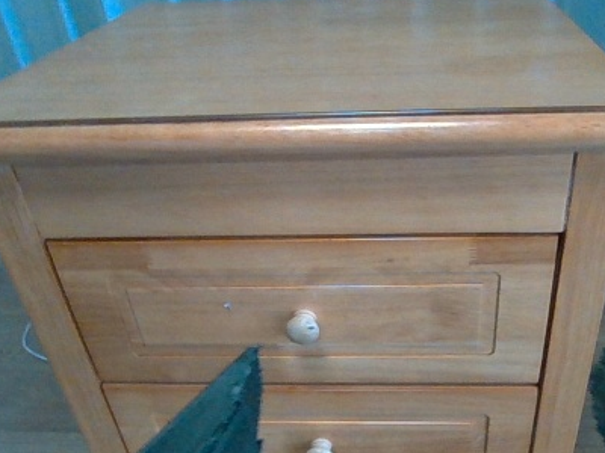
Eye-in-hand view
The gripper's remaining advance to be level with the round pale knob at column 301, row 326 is 27.1 cm.
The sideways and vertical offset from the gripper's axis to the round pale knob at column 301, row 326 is 5.8 cm to the left and 21.5 cm down.
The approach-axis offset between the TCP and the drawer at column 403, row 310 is 28.7 cm.
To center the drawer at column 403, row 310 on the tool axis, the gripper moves 1.7 cm to the right and 21.2 cm down.
